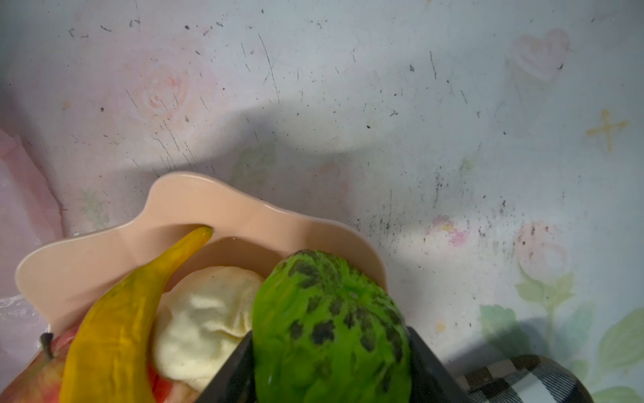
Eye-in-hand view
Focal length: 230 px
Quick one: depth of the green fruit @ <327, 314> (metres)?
0.073 metres
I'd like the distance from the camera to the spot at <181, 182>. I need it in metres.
0.115 metres
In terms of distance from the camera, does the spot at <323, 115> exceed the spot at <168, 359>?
yep
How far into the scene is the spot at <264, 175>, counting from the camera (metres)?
0.181 metres
